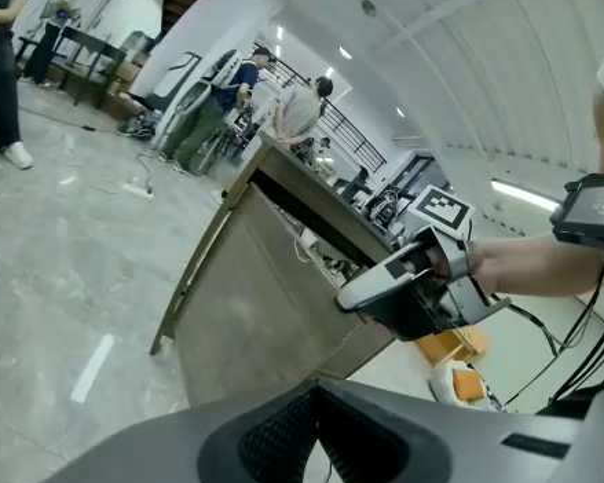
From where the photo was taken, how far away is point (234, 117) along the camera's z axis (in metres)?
2.663

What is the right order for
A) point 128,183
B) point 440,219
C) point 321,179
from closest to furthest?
point 440,219, point 321,179, point 128,183

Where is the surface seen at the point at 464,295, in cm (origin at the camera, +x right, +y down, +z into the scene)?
(16.6, 5.0, 17.3)

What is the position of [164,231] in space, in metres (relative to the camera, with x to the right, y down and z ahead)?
(-0.862, -0.084, 1.199)

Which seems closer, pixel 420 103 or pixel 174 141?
pixel 174 141

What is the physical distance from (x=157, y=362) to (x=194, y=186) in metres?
2.006

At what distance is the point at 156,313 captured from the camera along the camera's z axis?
0.729 metres

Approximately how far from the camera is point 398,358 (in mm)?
1995

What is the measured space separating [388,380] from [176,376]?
162.5 cm

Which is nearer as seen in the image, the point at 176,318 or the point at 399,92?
the point at 176,318

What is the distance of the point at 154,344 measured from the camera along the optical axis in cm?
56.0

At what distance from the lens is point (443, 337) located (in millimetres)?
2741

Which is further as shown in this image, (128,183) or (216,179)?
(216,179)

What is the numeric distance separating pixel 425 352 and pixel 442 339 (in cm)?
36.7

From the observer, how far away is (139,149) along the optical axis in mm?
1981

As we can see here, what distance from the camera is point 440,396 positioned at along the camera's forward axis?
1.693 metres

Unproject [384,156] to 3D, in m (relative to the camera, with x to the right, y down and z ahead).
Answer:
(2.618, -2.835, 6.390)

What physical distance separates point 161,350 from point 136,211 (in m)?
0.971

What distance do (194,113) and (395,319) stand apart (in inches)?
111.54

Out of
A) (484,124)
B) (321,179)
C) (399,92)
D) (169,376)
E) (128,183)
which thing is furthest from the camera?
(399,92)

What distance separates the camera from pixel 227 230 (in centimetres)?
43.3

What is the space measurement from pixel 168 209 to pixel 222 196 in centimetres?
103.1

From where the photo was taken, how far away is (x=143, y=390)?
0.460 m
